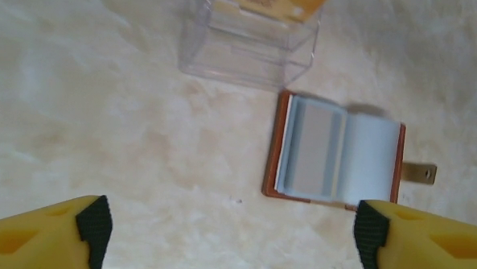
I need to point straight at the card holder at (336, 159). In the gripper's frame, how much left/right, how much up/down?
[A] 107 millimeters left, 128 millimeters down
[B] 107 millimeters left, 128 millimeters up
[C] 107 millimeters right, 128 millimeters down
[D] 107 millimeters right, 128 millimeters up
C
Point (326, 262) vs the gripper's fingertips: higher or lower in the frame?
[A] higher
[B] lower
B
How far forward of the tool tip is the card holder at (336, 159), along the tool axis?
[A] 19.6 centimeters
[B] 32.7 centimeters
A
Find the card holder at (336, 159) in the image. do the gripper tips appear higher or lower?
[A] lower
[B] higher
A
